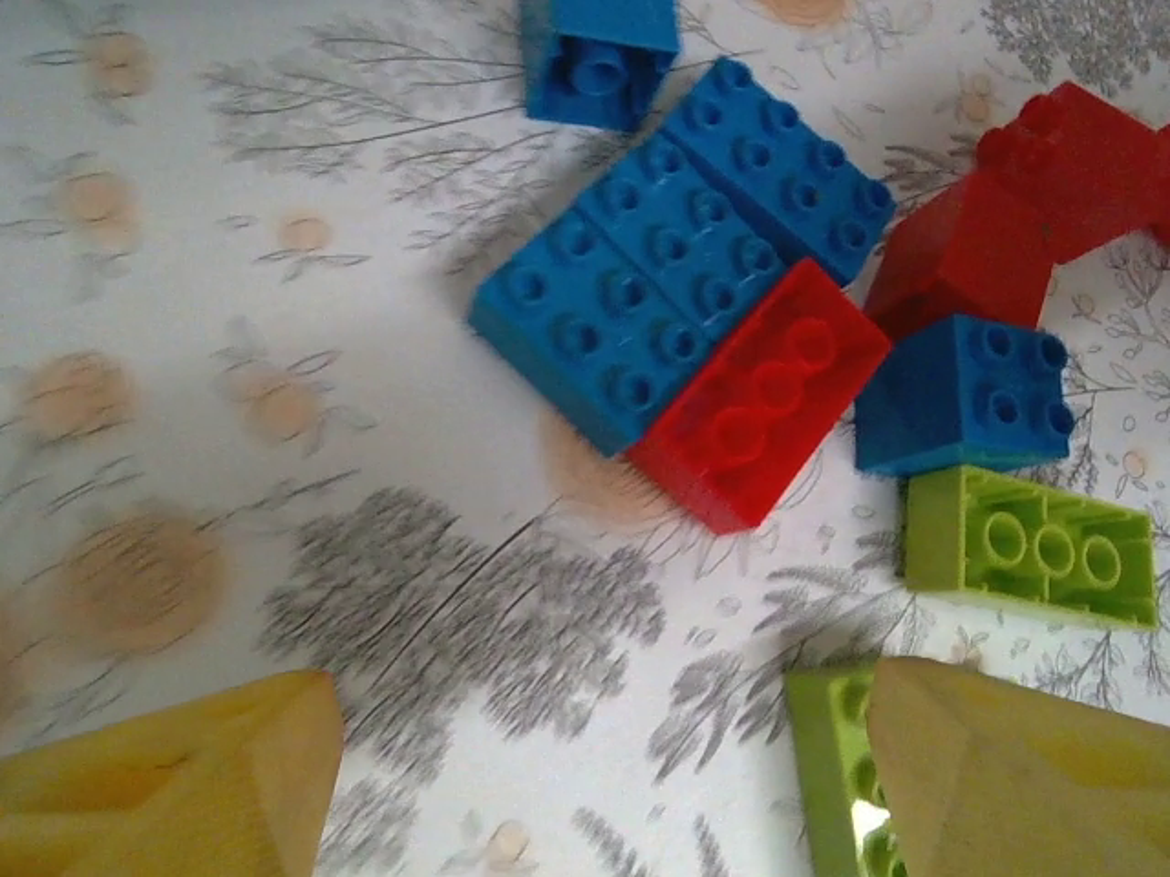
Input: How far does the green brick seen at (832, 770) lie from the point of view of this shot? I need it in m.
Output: 0.155 meters
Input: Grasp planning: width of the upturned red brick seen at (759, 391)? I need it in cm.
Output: 3.2 centimeters
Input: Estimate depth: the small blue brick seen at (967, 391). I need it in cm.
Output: 16.2 centimeters
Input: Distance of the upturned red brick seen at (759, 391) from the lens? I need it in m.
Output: 0.164 meters
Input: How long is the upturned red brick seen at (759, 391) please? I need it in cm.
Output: 6.6 centimeters
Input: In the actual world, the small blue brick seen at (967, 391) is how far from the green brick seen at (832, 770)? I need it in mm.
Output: 90 millimeters
